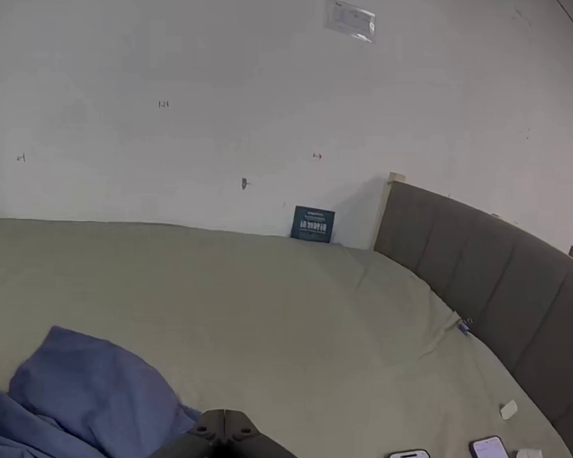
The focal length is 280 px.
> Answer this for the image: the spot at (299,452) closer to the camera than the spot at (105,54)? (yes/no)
Yes.
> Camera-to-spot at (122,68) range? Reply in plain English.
That's 0.858 meters.
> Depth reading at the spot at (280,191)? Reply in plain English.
It's roughly 1.148 meters from the lens.
